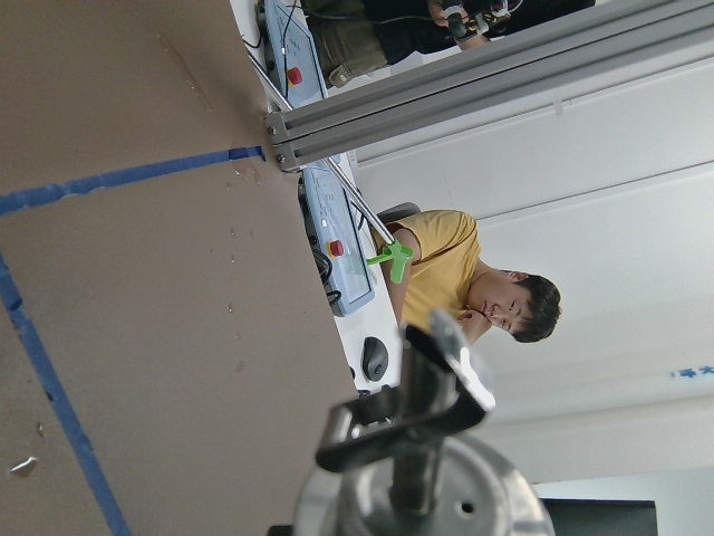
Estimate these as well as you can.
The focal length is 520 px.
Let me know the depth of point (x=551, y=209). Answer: 2433 mm
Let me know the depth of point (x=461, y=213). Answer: 1596 mm
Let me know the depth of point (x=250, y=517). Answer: 401 mm
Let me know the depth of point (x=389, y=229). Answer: 1556 mm
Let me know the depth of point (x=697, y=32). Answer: 475 mm
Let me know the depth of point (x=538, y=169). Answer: 2394 mm
